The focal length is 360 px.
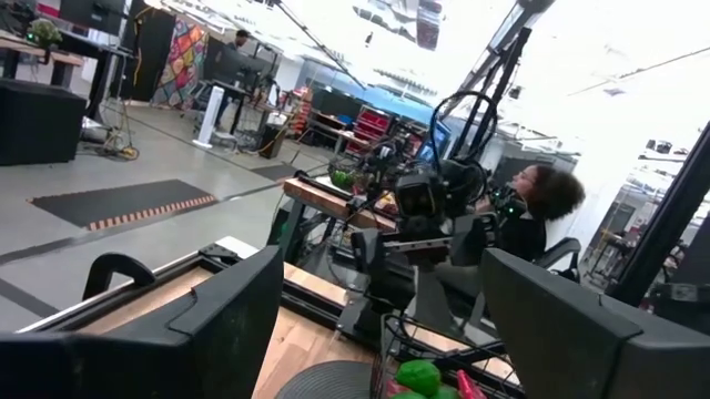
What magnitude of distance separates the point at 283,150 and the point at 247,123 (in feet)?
2.284

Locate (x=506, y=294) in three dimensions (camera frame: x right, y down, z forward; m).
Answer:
(0.038, 0.023, 0.092)

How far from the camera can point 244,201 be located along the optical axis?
12.790 feet

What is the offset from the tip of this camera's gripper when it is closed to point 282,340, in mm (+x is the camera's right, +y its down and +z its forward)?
(-138, 216, 500)

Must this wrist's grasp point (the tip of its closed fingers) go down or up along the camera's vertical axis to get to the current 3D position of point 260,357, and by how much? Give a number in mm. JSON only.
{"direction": "down", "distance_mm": 19}

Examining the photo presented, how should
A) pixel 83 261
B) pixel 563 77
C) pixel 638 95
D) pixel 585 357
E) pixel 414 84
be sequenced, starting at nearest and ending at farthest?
pixel 585 357 → pixel 83 261 → pixel 638 95 → pixel 563 77 → pixel 414 84

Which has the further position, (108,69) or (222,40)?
(222,40)

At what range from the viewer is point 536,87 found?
4659 millimetres

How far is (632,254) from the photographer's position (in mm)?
580

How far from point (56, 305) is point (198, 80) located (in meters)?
4.759

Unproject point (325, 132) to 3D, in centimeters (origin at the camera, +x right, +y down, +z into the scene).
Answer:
(-49.4, -109.1, 559.4)

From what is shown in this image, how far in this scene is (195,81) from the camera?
559.1 cm

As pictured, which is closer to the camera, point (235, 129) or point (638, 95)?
point (638, 95)

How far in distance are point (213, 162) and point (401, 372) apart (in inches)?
192.46

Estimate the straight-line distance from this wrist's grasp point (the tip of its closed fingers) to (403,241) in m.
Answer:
0.377

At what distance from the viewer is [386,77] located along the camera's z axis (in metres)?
5.285

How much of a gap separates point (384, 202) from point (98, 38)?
11.691 feet

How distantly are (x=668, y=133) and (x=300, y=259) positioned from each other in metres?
4.446

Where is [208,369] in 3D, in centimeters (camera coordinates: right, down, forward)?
(-2.6, 2.9, 6.2)

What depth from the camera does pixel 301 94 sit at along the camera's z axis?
5574 mm

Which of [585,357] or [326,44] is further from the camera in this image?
[326,44]

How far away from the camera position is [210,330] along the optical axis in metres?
0.062

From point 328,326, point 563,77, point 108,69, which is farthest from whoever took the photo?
point 563,77

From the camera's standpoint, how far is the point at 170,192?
336.7cm

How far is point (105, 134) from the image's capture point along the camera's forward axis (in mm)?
3787

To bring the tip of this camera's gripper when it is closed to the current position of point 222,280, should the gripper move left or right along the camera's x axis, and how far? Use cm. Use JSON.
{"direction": "left", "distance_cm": 4.0}

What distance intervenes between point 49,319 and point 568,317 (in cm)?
58.6
